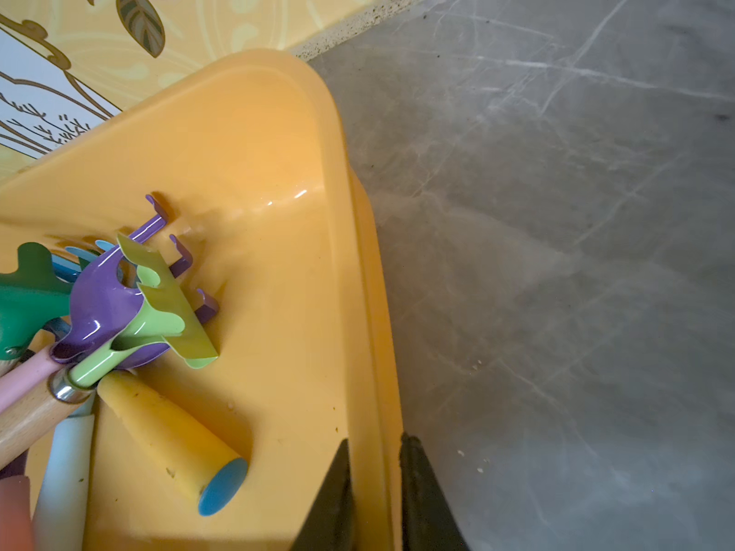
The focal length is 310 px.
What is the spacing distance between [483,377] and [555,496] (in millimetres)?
45

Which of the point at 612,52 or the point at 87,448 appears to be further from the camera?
the point at 87,448

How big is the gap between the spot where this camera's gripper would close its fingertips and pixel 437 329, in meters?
0.063

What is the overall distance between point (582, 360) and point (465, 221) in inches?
2.83

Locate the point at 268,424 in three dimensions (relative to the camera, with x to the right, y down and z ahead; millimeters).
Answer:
(-51, 71, 159)

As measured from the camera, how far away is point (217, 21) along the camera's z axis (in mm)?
220

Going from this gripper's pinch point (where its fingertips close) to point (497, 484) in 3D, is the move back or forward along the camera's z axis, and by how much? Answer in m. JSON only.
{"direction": "forward", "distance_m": 0.028}

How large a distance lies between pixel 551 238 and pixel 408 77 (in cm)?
11.4

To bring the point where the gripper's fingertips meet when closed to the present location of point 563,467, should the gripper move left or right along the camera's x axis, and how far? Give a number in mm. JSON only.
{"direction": "right", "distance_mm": 73}

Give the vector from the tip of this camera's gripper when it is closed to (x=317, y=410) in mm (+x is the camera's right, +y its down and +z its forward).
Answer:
(-26, 11, 57)

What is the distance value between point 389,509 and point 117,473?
208 millimetres

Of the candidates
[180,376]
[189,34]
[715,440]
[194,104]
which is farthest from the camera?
[189,34]

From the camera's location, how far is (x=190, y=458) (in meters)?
0.148

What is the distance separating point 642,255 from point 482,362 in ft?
0.240

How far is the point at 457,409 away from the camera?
133 mm

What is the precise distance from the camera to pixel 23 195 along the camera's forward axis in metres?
0.170

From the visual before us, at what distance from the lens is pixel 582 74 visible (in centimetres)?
14.2

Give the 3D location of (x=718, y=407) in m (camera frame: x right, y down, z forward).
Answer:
(0.120, 0.042, 0.104)

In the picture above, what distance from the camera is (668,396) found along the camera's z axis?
0.359 ft

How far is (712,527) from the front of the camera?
0.099 m

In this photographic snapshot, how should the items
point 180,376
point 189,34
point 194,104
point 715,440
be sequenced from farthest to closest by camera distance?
point 189,34 > point 180,376 > point 194,104 > point 715,440

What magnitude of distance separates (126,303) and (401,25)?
22.3cm

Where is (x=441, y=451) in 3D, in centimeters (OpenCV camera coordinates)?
(3.2, 7.0, 13.2)

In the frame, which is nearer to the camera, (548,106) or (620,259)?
(620,259)

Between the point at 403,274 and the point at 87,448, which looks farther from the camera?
the point at 87,448

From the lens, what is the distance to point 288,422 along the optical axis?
0.156 metres

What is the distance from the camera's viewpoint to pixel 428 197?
157 millimetres
